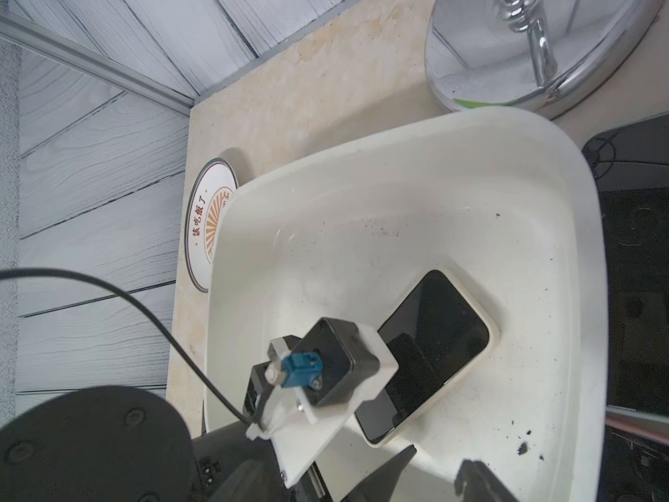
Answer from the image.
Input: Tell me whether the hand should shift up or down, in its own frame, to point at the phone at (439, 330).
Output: down
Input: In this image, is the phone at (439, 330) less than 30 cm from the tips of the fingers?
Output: yes
